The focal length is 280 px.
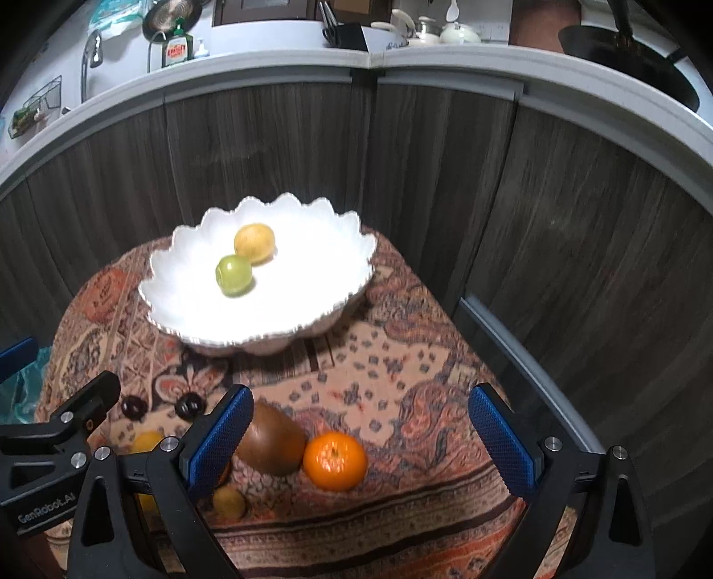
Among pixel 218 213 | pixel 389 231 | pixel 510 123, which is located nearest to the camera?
pixel 510 123

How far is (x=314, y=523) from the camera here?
0.516ft

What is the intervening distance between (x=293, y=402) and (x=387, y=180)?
487 millimetres

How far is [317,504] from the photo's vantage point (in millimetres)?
169

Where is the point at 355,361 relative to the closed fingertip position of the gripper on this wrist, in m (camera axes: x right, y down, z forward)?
(-0.006, 0.018, 0.141)

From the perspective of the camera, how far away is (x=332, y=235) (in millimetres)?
370

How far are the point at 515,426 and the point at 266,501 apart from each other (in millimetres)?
191

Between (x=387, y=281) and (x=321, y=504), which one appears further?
(x=387, y=281)

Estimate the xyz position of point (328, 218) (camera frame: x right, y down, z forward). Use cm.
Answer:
(-4.7, -12.5, 37.6)

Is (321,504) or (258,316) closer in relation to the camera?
(321,504)

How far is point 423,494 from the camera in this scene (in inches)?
6.99

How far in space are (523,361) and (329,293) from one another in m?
0.301

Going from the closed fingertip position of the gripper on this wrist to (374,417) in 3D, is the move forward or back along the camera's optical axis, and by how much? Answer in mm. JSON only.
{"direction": "forward", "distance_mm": 99}

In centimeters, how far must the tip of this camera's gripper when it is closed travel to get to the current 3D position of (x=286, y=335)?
10.7

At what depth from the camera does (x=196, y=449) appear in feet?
0.206

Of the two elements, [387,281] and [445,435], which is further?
[387,281]

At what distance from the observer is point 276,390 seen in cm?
24.1

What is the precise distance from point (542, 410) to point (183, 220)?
0.775 meters

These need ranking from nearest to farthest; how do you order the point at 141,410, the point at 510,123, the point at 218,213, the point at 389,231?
the point at 141,410
the point at 510,123
the point at 218,213
the point at 389,231

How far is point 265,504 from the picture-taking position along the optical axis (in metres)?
0.163

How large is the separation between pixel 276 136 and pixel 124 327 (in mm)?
462

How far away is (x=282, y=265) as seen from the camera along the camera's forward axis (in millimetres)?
366

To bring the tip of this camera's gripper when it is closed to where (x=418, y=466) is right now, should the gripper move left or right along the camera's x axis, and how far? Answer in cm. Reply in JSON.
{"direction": "right", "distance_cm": 4.6}

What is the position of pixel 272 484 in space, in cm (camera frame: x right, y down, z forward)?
(-7.1, 14.1, 17.6)

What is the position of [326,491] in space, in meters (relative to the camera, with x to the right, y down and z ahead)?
(-0.027, 0.144, 0.178)

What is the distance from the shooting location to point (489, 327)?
41.1 centimetres

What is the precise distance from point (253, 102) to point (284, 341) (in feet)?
1.627
